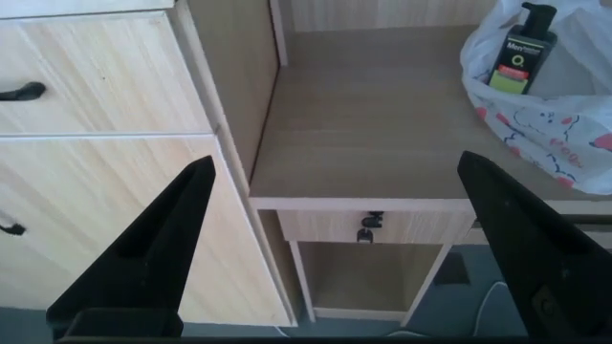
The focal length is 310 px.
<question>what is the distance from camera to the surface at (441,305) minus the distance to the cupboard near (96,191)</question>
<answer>~20.8 inches</answer>
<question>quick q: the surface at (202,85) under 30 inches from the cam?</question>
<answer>yes</answer>
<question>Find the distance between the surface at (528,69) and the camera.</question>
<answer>~18.6 inches</answer>
